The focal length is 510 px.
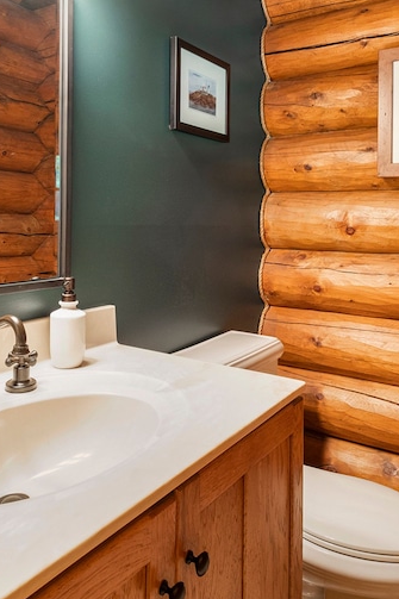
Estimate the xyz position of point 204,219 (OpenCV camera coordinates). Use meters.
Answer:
(0.02, -0.32, 1.97)

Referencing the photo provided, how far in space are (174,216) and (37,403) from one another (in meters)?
0.91

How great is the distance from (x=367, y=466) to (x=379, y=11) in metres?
1.82

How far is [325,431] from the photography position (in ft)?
7.36

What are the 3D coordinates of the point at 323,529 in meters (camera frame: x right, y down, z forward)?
(0.33, 0.60, 1.52)

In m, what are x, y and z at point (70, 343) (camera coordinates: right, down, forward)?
(-0.31, 0.10, 1.28)

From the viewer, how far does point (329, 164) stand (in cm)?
215

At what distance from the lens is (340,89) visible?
6.80ft

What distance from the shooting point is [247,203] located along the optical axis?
2244 millimetres

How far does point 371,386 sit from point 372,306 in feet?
1.04

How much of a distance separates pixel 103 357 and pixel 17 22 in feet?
2.93

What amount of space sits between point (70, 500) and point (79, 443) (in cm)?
42

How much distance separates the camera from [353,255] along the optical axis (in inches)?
85.7

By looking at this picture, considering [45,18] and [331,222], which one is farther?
[331,222]

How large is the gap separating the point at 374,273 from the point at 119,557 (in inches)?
65.9

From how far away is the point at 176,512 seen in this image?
2.63 feet

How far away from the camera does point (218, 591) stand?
946 millimetres

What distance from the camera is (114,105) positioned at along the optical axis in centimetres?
150

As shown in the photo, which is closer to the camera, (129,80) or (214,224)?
(129,80)

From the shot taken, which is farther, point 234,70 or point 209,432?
point 234,70

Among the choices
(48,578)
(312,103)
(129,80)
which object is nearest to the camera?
(48,578)

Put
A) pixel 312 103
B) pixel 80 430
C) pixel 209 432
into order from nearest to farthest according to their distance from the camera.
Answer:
pixel 209 432, pixel 80 430, pixel 312 103

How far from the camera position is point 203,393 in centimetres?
111
